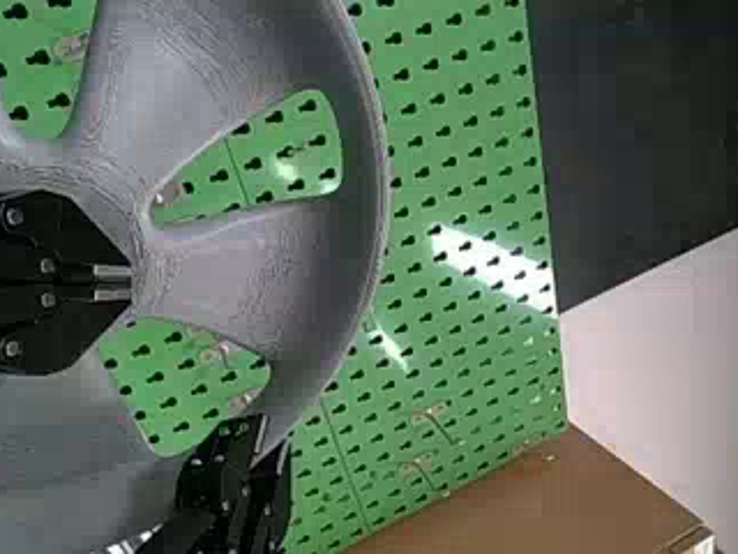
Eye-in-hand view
I'm wondering how far the surface at <363, 65> is from the surface at <667, 458>. I need it in cm. Roughly is fine. Answer in a sentence. The Euclidean distance from the surface at <667, 458> to the surface at <363, 65> measures 168 centimetres.
Which one's further back, the surface at <250, 472> or the surface at <363, 65>? Answer in a sentence. Of the surface at <250, 472> and the surface at <363, 65>, the more remote from the camera is the surface at <250, 472>.
The surface at <432, 264> further away than the surface at <531, 414>? Yes or no? No.
Which lies at a shorter distance from the camera: the surface at <667, 458> or the surface at <296, 206>? Answer in a sentence. Looking at the surface at <667, 458> and the surface at <296, 206>, what sits nearer the lens is the surface at <296, 206>.
